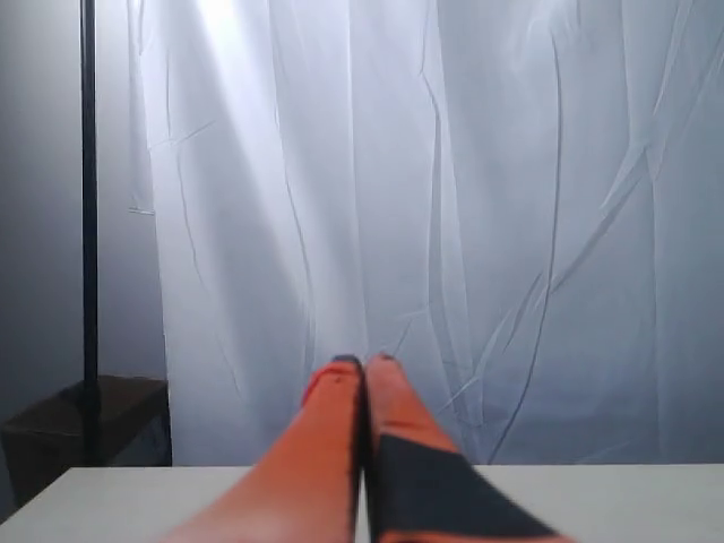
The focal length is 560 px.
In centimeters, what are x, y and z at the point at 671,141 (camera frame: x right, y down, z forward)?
(42.7, -14.3, 77.2)

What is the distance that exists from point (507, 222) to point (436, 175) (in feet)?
0.400

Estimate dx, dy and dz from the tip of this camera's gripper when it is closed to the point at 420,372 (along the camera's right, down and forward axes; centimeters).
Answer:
(8.8, 15.7, 71.2)

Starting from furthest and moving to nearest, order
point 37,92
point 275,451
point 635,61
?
point 37,92 → point 635,61 → point 275,451

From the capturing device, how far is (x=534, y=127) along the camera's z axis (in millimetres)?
780

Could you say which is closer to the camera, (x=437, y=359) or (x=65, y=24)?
(x=437, y=359)

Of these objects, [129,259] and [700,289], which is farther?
[129,259]

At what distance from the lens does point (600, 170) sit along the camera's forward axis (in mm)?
782

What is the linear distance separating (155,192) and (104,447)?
39.5 centimetres

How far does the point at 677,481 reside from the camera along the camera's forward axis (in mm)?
645

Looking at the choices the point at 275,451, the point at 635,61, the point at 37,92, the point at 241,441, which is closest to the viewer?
the point at 275,451

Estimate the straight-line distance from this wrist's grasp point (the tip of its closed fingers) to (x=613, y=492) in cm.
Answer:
62.8

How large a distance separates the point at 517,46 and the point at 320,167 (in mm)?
318

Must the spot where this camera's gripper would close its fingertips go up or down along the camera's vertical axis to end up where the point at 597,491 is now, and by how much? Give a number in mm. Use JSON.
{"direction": "down", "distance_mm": 243}

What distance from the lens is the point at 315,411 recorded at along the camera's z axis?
3.55 inches

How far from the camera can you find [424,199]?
0.799 m

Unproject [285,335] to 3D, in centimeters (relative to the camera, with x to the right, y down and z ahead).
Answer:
(-11.2, 13.3, 83.4)

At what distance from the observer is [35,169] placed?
92.9 centimetres

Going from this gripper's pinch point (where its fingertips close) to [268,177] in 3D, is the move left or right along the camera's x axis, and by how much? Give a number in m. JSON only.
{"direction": "left", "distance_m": 0.134}

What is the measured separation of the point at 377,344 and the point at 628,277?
371mm

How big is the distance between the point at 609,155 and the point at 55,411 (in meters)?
0.946

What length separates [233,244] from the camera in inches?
32.28

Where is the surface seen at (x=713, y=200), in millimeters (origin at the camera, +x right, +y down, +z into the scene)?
(487, -63, 776)

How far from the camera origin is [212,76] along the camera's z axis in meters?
0.796

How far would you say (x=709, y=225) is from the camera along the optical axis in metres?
0.780

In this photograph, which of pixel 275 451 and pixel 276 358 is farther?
pixel 276 358

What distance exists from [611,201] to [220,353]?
60.7 centimetres
